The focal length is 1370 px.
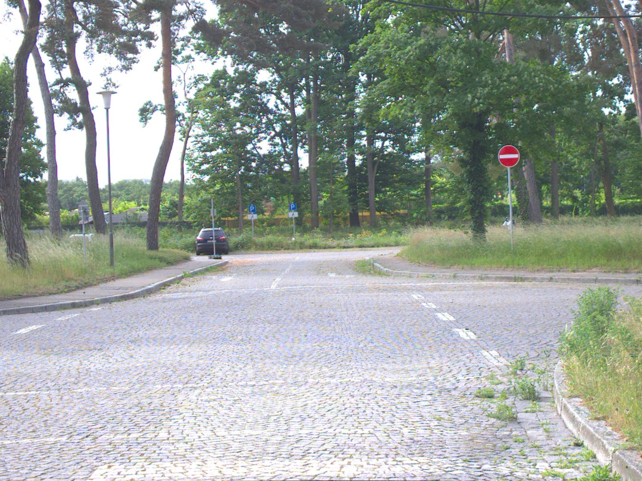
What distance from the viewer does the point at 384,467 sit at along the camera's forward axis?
8.44 m

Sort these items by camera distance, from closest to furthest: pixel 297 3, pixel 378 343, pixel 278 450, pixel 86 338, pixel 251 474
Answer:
pixel 251 474 < pixel 278 450 < pixel 378 343 < pixel 86 338 < pixel 297 3

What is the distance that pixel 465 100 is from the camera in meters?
38.9

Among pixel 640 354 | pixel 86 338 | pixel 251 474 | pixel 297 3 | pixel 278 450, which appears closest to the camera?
pixel 251 474

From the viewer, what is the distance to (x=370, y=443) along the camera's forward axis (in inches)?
365

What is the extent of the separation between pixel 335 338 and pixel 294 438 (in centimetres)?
774

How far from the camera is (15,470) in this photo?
28.4 feet

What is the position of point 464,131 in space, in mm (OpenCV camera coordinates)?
(4300, -3253, 41167)

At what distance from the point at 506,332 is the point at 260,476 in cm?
982

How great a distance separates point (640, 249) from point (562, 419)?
23618 mm

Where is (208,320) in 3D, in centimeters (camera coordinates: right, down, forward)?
(-171, 122, 2102)

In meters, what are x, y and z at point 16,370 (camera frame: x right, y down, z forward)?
(-3.26, 1.39, 14.77)

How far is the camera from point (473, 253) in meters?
40.4

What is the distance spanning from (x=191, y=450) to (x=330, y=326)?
10284 mm

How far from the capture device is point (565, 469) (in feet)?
27.8

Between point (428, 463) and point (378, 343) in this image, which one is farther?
point (378, 343)

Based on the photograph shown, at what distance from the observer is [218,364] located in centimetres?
1454

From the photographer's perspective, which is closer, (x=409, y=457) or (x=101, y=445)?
(x=409, y=457)

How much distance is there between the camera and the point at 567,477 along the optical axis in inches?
321

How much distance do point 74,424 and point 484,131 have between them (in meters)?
32.4

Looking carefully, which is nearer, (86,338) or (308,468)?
(308,468)

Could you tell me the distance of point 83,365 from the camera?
1510cm

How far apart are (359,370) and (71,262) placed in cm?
2271
